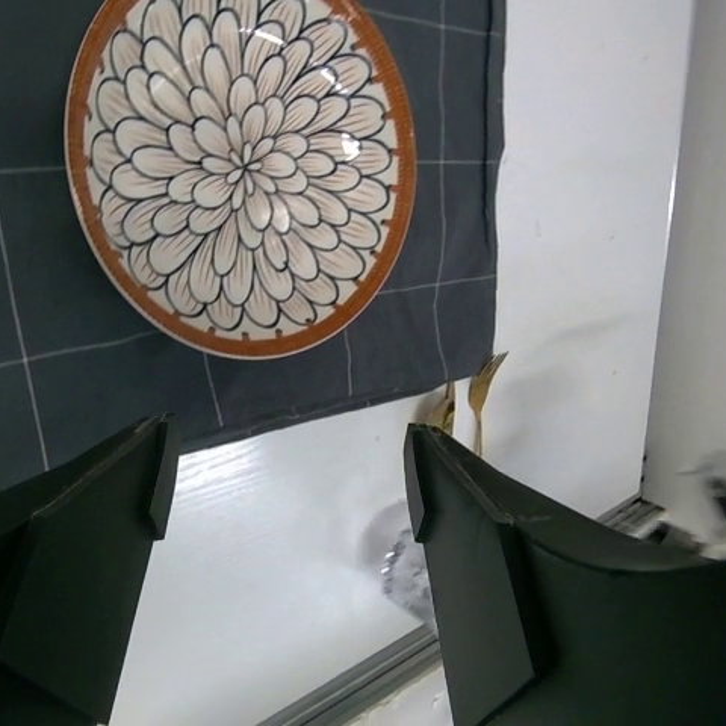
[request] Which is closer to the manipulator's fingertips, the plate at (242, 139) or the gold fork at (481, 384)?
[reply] the plate
